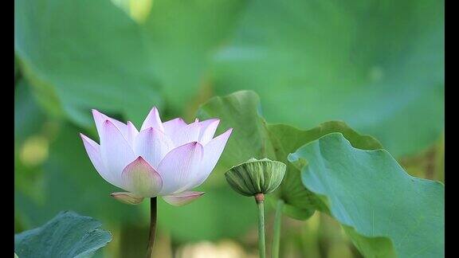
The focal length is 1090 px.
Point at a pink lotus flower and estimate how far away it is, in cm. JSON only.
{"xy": [155, 157], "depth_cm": 140.3}
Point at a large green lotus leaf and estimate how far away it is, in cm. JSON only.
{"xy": [271, 143], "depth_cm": 162.7}
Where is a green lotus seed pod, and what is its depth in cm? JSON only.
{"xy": [256, 176], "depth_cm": 140.3}
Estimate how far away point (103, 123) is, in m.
1.393
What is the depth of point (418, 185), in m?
1.531
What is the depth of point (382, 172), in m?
1.522
